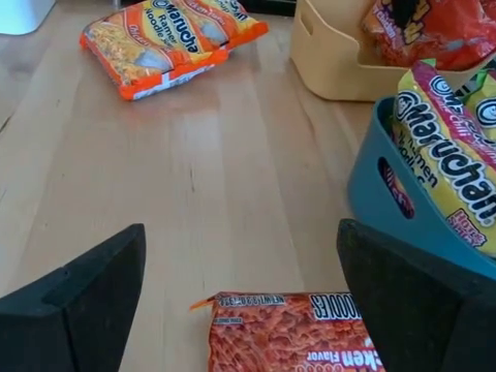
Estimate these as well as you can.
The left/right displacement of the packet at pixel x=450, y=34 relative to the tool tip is 24.9 centimetres right.
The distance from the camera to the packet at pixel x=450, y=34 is 35.2 centimetres.
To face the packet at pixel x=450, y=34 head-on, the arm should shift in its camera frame up.
